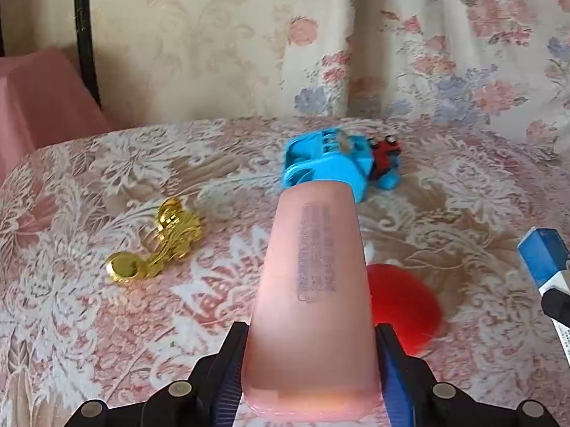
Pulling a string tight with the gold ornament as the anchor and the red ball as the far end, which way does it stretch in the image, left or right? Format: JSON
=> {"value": "right"}
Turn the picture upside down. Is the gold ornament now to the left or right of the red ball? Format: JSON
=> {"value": "right"}
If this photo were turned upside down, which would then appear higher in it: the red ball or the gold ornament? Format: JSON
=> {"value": "the red ball"}
